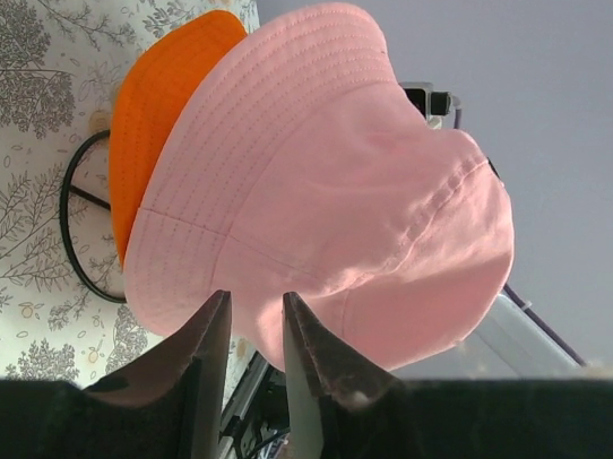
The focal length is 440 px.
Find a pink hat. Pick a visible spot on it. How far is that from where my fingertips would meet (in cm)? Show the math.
Where the fingertips would meet: at (253, 298), depth ≈ 14.9 cm
Pink hat: at (303, 180), depth ≈ 21.5 cm
Ahead = object depth - fingertip depth = 21.5 - 14.9 = 6.6 cm
Right of the fingertips ≈ 2.3 cm
Down from the fingertips ≈ -4.9 cm
Distance = √(ahead² + right² + down²) = √(6.6² + 2.3² + (-4.9)²) = 8.5 cm
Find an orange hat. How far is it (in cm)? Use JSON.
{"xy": [167, 72], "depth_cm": 24.6}
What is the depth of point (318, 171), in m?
0.215
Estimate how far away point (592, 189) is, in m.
0.666
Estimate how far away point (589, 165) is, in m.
0.654
